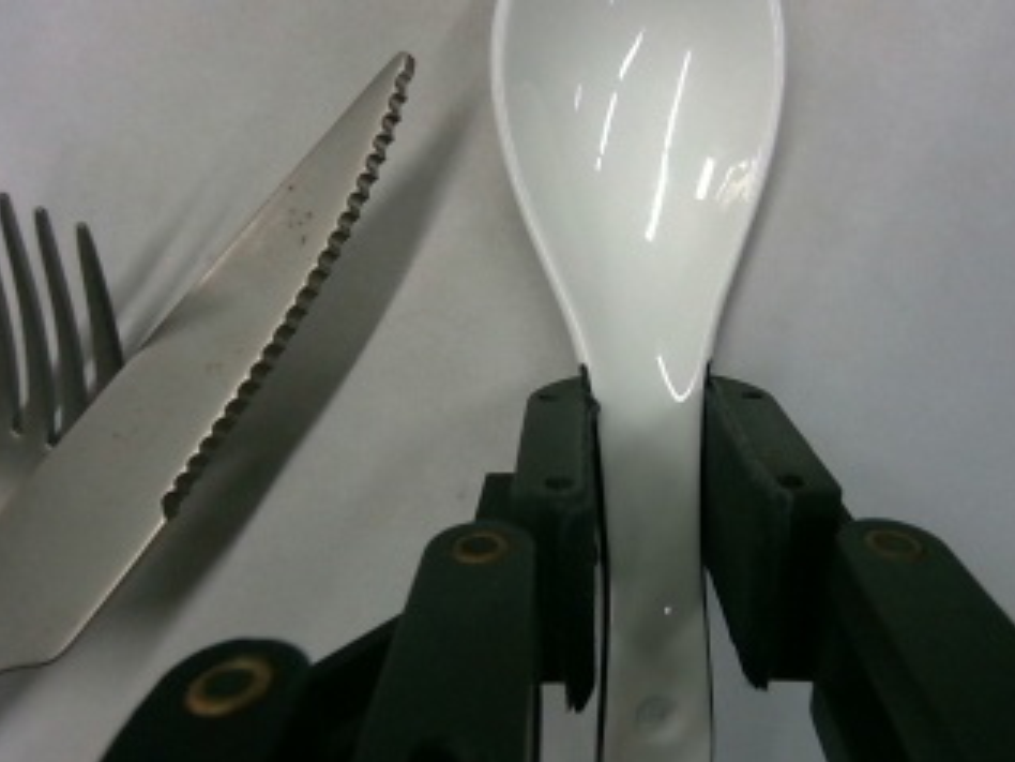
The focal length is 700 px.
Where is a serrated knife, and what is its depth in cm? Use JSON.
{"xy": [24, 593], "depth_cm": 9.4}
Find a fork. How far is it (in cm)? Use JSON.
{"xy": [33, 416], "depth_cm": 10.9}
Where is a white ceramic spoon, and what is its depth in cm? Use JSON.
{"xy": [637, 81], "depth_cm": 9.2}
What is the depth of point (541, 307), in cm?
11.2
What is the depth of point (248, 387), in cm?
9.7
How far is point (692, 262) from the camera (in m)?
0.090
